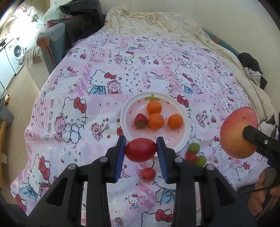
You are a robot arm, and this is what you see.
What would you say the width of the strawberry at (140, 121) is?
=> 1.4 in
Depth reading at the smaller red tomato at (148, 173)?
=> 8.0 in
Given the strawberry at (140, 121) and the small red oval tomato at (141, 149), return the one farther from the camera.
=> the strawberry
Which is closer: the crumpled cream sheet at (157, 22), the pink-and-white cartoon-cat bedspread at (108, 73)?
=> the pink-and-white cartoon-cat bedspread
